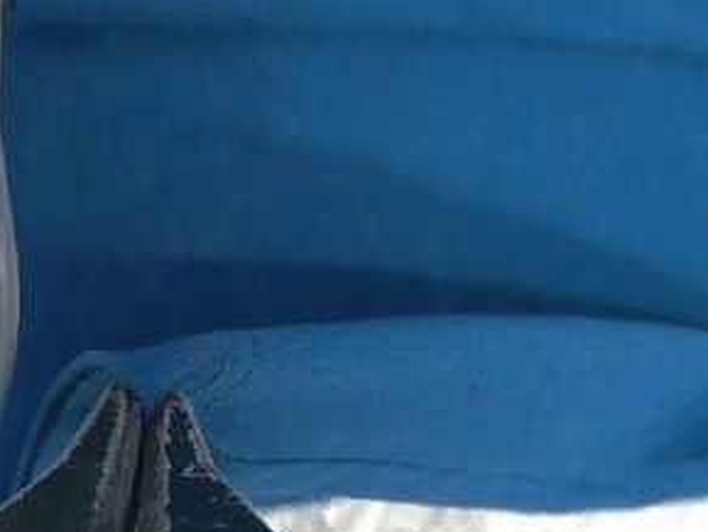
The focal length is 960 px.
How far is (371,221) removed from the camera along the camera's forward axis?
26.3cm

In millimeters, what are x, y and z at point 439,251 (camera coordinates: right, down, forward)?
(23, -4, 279)

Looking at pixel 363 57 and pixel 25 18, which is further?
pixel 363 57

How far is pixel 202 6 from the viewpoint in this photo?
8.51 inches

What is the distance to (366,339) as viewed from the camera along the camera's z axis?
9.83 inches

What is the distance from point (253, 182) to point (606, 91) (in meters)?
0.12

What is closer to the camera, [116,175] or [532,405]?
[116,175]

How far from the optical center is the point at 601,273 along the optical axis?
1.045 feet

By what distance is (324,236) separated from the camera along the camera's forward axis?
10.07 inches

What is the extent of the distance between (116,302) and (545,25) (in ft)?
0.46

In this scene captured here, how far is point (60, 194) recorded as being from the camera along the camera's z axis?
0.21 meters

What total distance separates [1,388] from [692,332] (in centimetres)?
22.4

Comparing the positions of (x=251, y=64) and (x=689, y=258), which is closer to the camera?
(x=251, y=64)

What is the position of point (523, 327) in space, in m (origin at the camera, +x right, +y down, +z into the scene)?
(0.047, 0.018, 0.287)

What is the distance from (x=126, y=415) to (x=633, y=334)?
221mm

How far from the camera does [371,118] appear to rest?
25.5 cm

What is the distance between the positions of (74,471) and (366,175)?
0.545ft

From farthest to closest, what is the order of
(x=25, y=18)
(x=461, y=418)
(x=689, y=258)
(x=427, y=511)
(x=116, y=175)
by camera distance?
(x=689, y=258), (x=427, y=511), (x=461, y=418), (x=116, y=175), (x=25, y=18)

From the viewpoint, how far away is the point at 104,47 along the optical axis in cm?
21.0

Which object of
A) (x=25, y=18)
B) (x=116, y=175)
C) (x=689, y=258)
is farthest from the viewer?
(x=689, y=258)

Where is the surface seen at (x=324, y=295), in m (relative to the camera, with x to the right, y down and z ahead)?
(-0.008, 0.008, 0.260)

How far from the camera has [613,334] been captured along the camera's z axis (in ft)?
1.01
